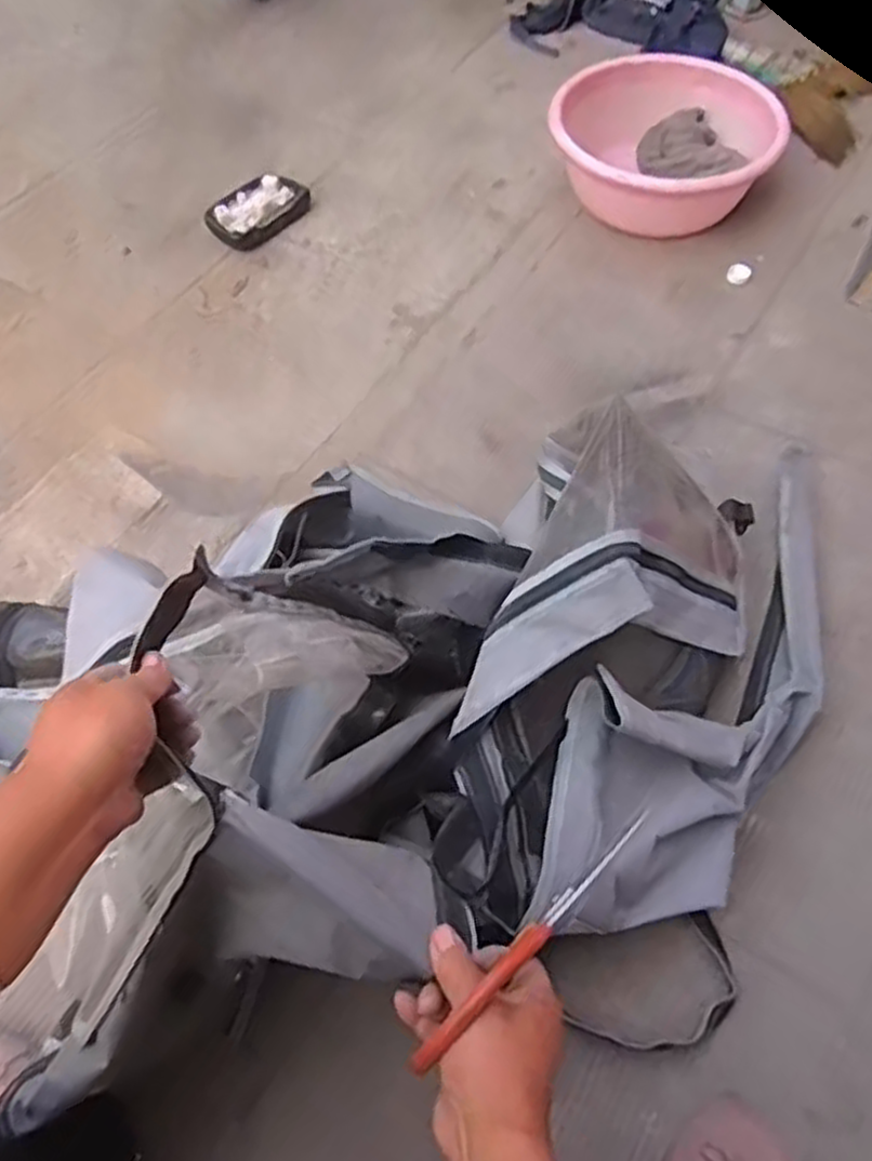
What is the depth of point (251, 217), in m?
1.307
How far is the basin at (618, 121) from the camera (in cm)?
131.0
